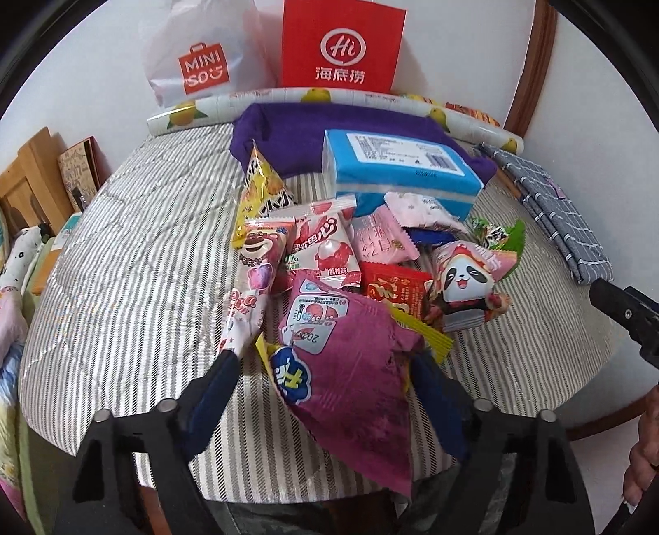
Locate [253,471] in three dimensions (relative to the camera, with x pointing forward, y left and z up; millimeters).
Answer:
(112, 40, -106)

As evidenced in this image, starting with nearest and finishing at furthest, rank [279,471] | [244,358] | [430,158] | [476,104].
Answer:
[279,471] < [244,358] < [430,158] < [476,104]

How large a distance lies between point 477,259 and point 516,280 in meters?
0.12

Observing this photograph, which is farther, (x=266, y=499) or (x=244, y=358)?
(x=244, y=358)

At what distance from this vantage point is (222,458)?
0.11 metres

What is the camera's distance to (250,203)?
19.3 centimetres

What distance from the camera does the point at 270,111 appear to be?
14.06 inches

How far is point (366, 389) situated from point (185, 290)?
0.501ft

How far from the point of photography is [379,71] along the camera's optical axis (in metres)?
0.36

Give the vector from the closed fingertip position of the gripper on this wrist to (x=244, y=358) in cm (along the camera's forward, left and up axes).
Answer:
(2.0, 5.1, -1.1)

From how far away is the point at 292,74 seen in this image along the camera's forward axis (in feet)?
1.17

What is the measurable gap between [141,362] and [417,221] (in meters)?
0.23

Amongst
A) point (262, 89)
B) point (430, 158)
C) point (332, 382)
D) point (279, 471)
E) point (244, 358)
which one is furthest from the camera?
point (262, 89)

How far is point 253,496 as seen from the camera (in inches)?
4.02

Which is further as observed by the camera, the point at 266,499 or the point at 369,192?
the point at 369,192

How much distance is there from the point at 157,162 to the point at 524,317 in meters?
0.51

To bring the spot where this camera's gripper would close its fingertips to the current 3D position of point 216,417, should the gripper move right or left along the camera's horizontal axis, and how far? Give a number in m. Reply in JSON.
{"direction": "left", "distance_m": 0.041}

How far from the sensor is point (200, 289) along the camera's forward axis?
6.92 inches

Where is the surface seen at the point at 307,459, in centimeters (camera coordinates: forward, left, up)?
(12.0, 1.0, -9.9)

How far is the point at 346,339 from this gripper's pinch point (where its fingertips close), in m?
0.03

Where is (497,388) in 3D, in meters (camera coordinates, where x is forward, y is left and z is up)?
(0.148, -0.132, -0.079)

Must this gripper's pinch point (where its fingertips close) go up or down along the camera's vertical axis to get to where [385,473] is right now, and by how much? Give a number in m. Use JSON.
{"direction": "down", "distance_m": 0.047}

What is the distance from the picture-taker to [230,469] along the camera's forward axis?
110 millimetres

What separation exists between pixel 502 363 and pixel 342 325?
153 mm

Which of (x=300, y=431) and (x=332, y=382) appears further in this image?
(x=300, y=431)

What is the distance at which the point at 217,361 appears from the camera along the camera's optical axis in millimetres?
94

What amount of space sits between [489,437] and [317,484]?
4.11 inches
